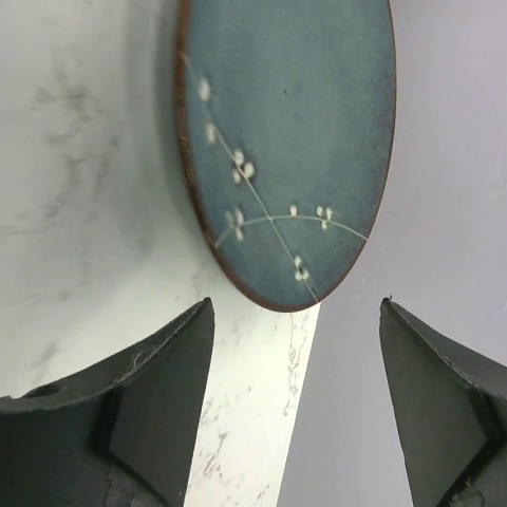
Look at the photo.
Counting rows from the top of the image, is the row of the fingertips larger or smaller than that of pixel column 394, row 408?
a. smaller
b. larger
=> a
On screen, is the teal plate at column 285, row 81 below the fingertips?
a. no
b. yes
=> a
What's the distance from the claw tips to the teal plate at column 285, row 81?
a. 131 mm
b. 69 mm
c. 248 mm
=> a
